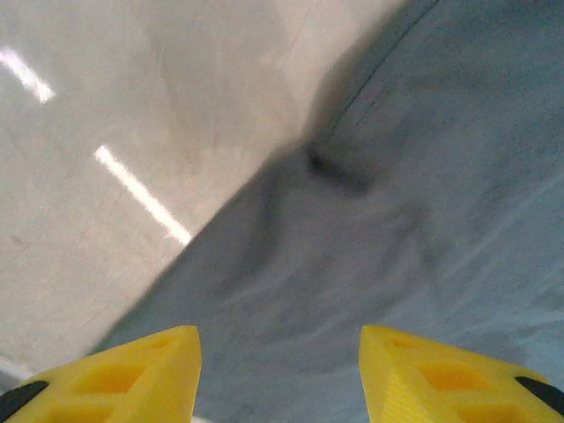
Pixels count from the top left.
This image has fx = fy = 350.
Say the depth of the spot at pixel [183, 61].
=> 0.108 metres
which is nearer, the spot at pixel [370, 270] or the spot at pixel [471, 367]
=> The spot at pixel [471, 367]
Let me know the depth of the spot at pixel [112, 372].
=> 0.071 metres
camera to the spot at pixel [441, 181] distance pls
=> 0.152 metres
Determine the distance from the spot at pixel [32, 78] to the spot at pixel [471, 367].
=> 0.137 metres
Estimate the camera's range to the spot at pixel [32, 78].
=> 0.103 metres
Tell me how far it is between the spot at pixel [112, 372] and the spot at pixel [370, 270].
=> 0.131 metres
